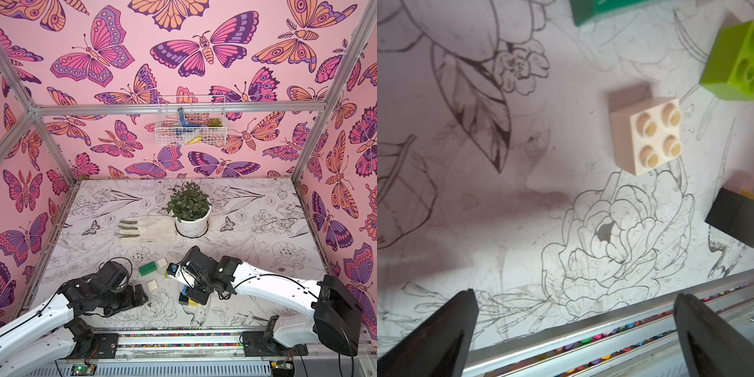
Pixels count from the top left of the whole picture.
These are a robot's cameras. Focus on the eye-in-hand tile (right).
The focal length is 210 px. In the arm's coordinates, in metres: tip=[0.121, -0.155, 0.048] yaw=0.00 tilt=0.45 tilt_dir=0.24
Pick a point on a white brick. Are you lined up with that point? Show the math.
White brick: at (646, 135)
Going straight down, the gripper lands at: (548, 249)
Error right in the image ≈ 0.045 m
Error up in the image ≈ 0.065 m
Image right, in the arm's axes = (cos(yaw), sin(yaw)) = (cos(0.00), sin(0.00)) = (1.000, 0.000)
Image up, in the arm's axes = (-sin(yaw), cos(yaw)) = (0.000, 1.000)
Move = error right × image right + error up × image up = 0.045 × (1.000, 0.000) + 0.065 × (0.000, 1.000) = (0.045, 0.065) m
Target = tip + move = (0.121, -0.155) + (0.045, 0.065) = (0.166, -0.090) m
Distance to move = √(0.045² + 0.065²) = 0.079 m
Lined up (within 0.02 m)? 0.079 ≥ 0.02, so no
